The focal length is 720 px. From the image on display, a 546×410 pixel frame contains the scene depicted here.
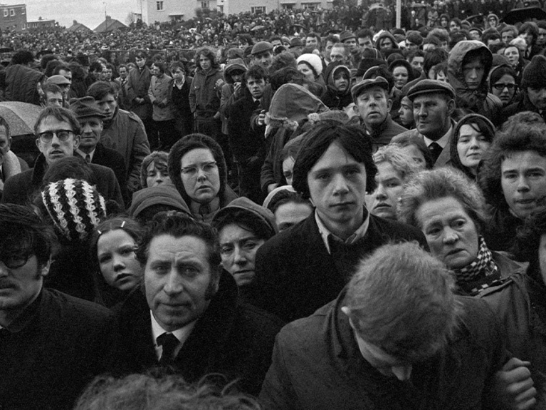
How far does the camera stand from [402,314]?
206 cm

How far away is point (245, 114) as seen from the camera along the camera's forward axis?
328 inches

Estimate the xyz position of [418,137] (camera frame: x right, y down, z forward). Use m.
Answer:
(1.03, -0.48, 5.28)

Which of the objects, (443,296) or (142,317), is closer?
(443,296)

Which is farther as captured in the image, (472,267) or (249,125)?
(249,125)

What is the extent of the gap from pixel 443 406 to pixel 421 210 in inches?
56.1

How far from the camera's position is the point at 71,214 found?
3891 millimetres

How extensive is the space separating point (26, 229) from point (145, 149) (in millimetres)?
4350

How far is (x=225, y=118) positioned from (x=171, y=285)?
668 centimetres

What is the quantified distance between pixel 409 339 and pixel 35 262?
1699 millimetres

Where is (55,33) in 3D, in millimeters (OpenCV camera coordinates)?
(-11550, -9110, 37721)

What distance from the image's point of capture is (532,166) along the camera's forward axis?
12.9ft

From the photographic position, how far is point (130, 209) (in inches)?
177

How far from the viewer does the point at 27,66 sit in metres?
10.4

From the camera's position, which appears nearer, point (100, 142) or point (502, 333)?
point (502, 333)

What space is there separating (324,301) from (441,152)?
2.71 meters

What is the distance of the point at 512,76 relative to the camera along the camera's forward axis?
722 centimetres

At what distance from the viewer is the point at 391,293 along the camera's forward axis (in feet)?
6.83

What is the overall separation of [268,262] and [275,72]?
15.9 ft

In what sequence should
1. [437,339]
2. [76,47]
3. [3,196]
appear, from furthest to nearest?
[76,47], [3,196], [437,339]

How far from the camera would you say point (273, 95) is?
7.91 meters

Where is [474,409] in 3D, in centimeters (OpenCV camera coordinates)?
(65, 66, 239)

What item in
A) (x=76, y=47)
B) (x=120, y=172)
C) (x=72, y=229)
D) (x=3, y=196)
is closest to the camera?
(x=72, y=229)
